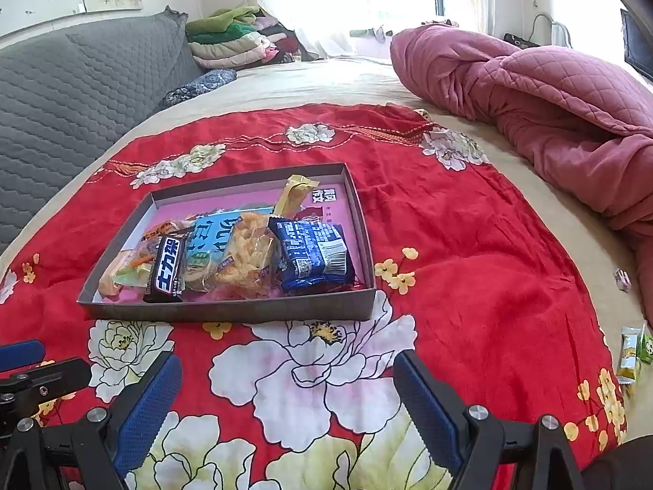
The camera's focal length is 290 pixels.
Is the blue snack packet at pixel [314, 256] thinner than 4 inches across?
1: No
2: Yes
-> 2
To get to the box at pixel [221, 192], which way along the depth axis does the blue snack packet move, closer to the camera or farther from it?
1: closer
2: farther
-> 2
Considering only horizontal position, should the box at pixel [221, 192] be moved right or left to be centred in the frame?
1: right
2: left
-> 1
